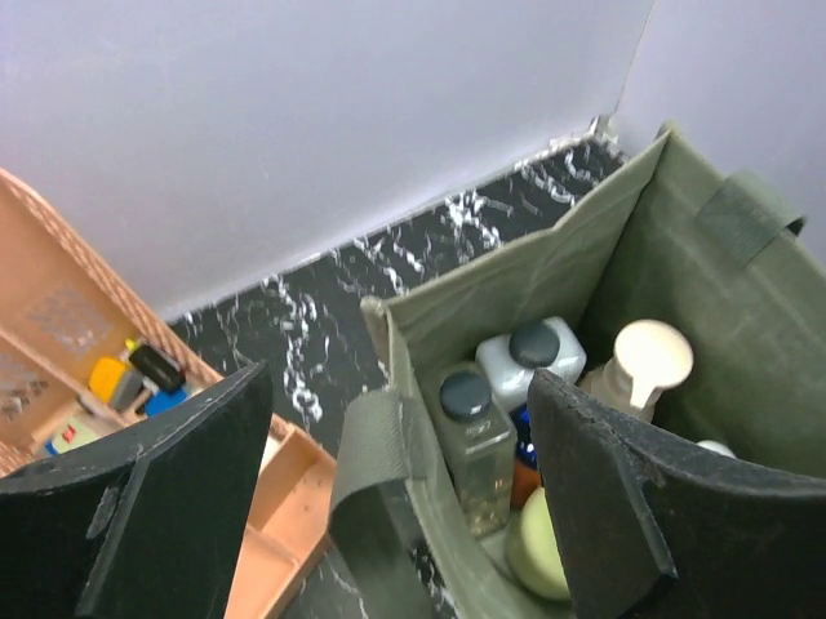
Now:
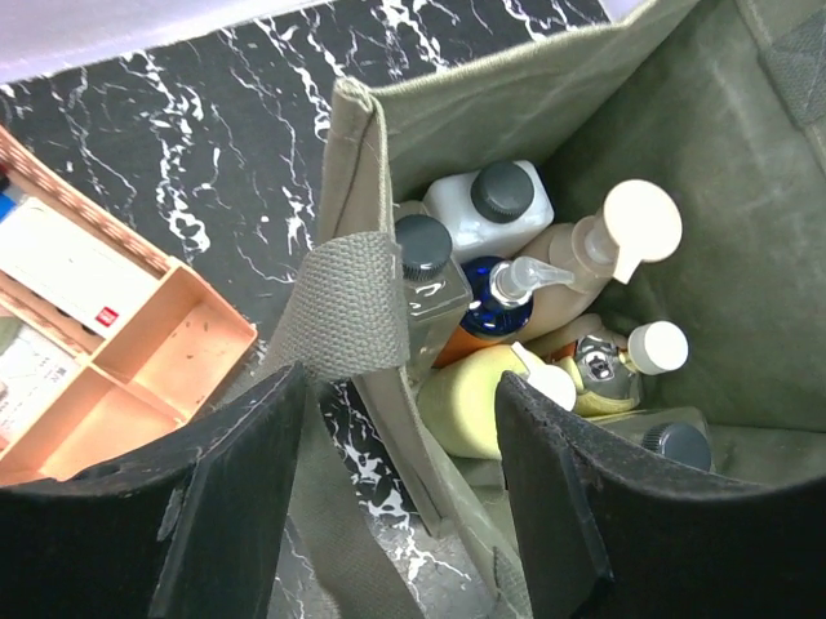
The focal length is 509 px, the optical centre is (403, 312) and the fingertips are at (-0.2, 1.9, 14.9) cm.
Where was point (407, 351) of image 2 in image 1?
[419, 468]
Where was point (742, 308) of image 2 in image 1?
[769, 421]
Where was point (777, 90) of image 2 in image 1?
[715, 243]
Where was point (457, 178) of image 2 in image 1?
[496, 339]
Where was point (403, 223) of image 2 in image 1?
[452, 379]
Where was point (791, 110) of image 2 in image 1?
[730, 255]
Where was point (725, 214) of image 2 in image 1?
[722, 340]
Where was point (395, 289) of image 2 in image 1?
[403, 425]
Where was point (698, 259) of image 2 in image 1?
[721, 381]
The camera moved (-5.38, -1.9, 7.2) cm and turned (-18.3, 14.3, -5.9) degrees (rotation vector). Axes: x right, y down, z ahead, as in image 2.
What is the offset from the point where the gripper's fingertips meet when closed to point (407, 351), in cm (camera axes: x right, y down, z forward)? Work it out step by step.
Match in image 1: (419, 468)
Lens distortion: small
With the camera's turn undone = (419, 468) rotated by (18.3, -14.3, 5.9) degrees = (284, 296)
Parallax in x = 284 - 407 = -123 px
Pixels from centre = 284 - 403 = -119 px
Depth = (focal length * move right - pixels from centre * move ahead) / parallax = (509 * (-5.38) - (-119) * 7.2) / (-123) = (-2738.42 - (-856.8)) / (-123) = -1881.62 / (-123) = 15.3 cm
Right of the camera = (x - centre x) * depth / focal length = (407 - 403) * 15.3 / 509 = 0.1 cm
Down from the camera = (y - centre y) * depth / focal length = (351 - 312) * 15.3 / 509 = 1.2 cm
From the fingertips = (right, down, depth) - fingertips = (0.1, 1.2, 15.3) - (-0.2, 1.9, 14.9) = (0.3, -0.7, 0.4) cm
If I closed now, would that point be between the fingertips? maybe
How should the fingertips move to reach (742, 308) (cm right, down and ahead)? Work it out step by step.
Match in image 1: (769, 421)
Lens distortion: small
With the camera's turn undone = (769, 421) rotated by (18.3, -14.3, 5.9) degrees = (593, 279)
Parallax in x = 593 - 742 = -149 px
Pixels from centre = 593 - 403 = 190 px
Depth = (focal length * move right - pixels from centre * move ahead) / parallax = (509 * (-5.38) - 190 * 7.2) / (-149) = (-2738.42 - 1368) / (-149) = -4106.42 / (-149) = 27.6 cm
Right of the camera ~ 18.7 cm
Down from the camera ~ -0.2 cm
From the fingertips = (right, down, depth) - fingertips = (18.7, -0.2, 27.6) - (-0.2, 1.9, 14.9) = (18.9, -2.1, 12.7) cm
If I closed now, would that point be between the fingertips? no
